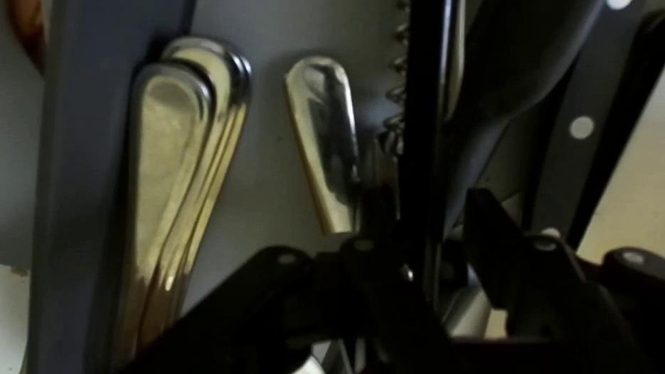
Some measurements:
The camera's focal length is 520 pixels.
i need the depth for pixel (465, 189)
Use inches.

6.9 in

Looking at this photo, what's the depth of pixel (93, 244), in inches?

6.6 in

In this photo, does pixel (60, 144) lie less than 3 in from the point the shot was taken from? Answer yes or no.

No

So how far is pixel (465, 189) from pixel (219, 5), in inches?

3.9 in

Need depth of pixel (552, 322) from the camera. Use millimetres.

97 mm

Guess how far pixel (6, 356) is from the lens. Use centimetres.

23.3 cm

